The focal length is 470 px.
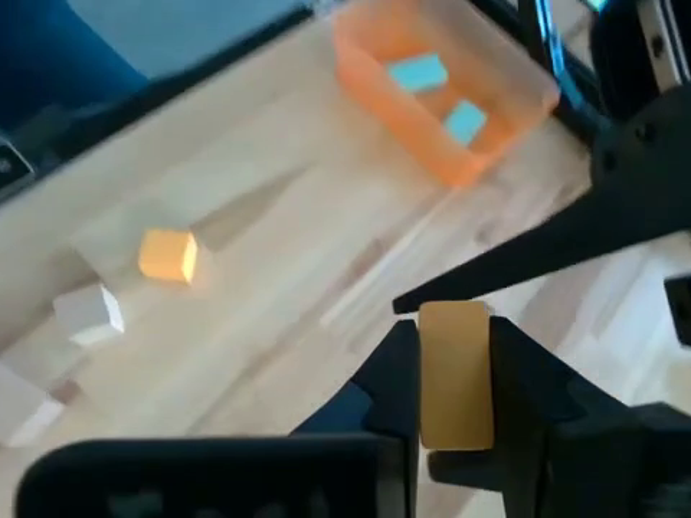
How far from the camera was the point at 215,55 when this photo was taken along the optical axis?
1.466ft

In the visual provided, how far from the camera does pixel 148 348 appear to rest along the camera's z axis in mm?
347

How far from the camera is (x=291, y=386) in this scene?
13.71 inches

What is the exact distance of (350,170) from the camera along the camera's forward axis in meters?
0.420

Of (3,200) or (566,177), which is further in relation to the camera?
(566,177)

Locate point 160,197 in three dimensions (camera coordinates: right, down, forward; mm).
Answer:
(-145, -49, 389)

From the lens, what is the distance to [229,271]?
37.5 cm

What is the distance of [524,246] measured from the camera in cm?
11.6

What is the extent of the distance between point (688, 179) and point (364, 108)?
37.9 centimetres

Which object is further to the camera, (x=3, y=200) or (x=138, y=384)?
(x=3, y=200)

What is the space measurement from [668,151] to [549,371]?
0.198 feet

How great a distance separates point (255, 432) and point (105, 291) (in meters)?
0.141

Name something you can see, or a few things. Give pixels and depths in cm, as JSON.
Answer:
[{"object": "orange block", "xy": [455, 370], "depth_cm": 8.9}]

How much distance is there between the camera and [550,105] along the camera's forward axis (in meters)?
0.403

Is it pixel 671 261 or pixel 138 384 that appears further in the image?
pixel 671 261

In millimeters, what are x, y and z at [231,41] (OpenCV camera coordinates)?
(-107, -207, 456)

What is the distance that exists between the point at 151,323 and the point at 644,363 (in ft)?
1.343

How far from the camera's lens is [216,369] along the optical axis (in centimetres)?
34.7
